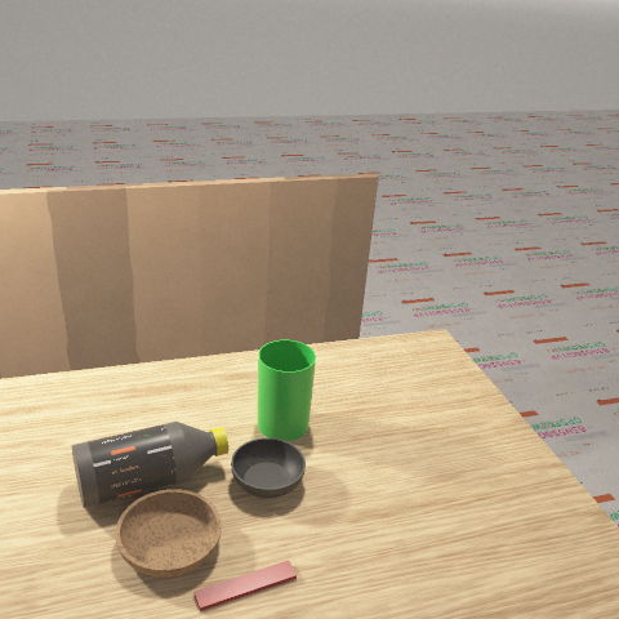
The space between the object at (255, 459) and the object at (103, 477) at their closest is 0.006 m.
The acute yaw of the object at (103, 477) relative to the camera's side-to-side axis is 25°.
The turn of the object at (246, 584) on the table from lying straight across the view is 25°.
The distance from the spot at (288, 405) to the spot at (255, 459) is 0.071 m.
